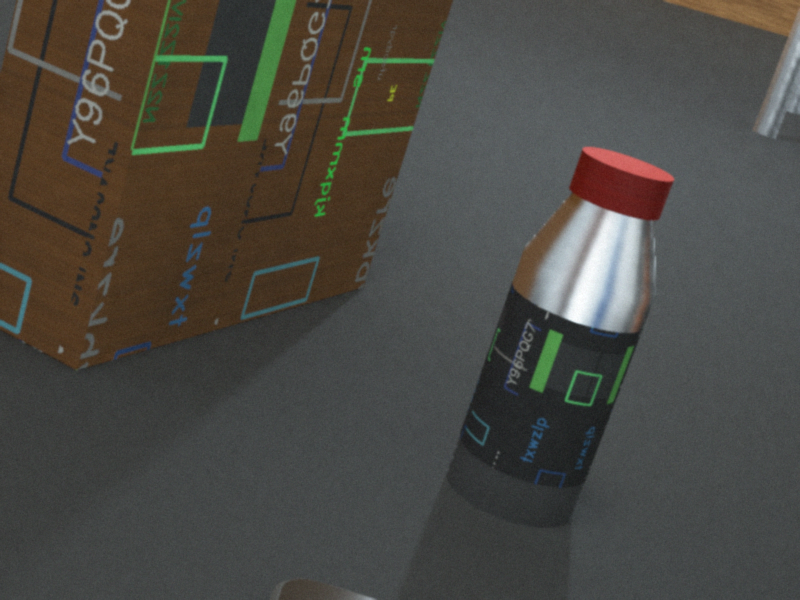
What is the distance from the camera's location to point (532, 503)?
1.513 feet

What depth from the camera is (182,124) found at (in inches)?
18.36

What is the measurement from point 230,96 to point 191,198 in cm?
3.7

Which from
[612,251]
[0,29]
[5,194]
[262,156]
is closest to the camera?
[612,251]

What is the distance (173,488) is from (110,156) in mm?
109

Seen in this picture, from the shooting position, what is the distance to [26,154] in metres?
0.47

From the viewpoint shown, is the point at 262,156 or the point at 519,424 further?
the point at 262,156

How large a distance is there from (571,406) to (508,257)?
1.093 feet

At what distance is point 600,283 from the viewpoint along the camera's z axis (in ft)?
1.44

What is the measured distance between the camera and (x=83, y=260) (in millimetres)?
463

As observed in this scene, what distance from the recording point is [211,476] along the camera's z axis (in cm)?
43.0

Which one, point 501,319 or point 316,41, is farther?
point 316,41

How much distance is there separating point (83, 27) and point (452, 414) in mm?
194

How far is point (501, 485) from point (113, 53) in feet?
0.60

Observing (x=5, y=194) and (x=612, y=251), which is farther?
(x=5, y=194)

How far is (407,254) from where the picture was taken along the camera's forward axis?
0.72 meters

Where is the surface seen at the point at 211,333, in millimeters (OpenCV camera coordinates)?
(-71, 13, 540)

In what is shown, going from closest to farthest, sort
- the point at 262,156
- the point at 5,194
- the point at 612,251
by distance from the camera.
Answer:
the point at 612,251
the point at 5,194
the point at 262,156

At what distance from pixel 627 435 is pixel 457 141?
509 millimetres

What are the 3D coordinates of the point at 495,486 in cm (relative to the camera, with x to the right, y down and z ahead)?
(3.1, 6.0, 46.1)

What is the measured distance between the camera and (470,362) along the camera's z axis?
0.60 metres

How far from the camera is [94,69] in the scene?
0.45 metres

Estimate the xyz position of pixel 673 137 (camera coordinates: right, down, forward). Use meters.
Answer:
(0.268, -0.159, 1.411)
